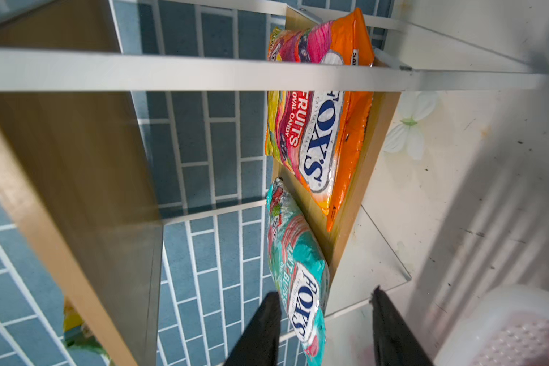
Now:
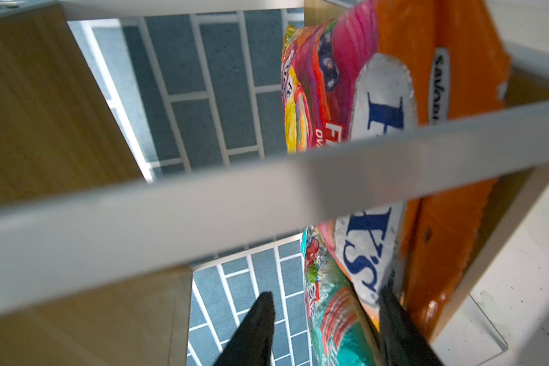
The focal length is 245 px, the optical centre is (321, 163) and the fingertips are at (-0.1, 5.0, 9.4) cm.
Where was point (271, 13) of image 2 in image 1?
[259, 15]
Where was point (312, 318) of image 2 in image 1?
[274, 240]
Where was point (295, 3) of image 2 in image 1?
[279, 12]
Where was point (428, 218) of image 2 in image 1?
[347, 129]
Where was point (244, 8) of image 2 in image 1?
[239, 8]
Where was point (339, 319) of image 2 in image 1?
[295, 230]
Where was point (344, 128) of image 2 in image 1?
[309, 96]
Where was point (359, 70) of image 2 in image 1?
[321, 58]
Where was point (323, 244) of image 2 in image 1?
[286, 188]
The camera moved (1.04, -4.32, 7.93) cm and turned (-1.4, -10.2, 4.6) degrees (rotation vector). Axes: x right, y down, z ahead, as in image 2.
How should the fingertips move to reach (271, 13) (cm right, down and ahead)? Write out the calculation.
In image 1: (259, 15)
Lens distortion: small
Corrected for the turn = (259, 15) rotated by (1.4, 10.2, -4.6) degrees = (292, 15)
Shift in x = 292 − 271 = 21 px
Pixels from centre = 292 − 321 = -29 px
Depth = (focal length × move right − pixels from centre × move ahead) / shift = (245 × 1.04 − (-29) × 7.93) / 21 = (254.8 − (-229.97)) / 21 = 484.77 / 21 = 23.1 cm
Right of the camera ≈ -4.7 cm
Down from the camera ≈ -13.3 cm
Offset = (right, down, depth) − fingertips = (-4.7, -13.3, 23.1) − (-0.1, 5.0, 9.4) = (-4.6, -18.3, 13.7) cm
Between the fingers? no
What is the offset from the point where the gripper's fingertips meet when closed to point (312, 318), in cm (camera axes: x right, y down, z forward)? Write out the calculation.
In image 1: (274, 240)
Lens distortion: small
Corrected for the turn = (274, 240) rotated by (1.4, 10.2, -4.6) degrees = (324, 234)
Shift in y = 234 − 318 = -84 px
Pixels from centre = 234 − 163 = 71 px
Depth = (focal length × move down − pixels from centre × move ahead) / shift = (245 × (-4.32) − 71 × 7.93) / (-84) = (-1058.4 − 563.03) / (-84) = -1621.43 / (-84) = 19.3 cm
Right of the camera ≈ -0.7 cm
Down from the camera ≈ 11.4 cm
Offset = (right, down, depth) − fingertips = (-0.7, 11.4, 19.3) − (-0.1, 5.0, 9.4) = (-0.6, 6.4, 9.9) cm
Between the fingers? no
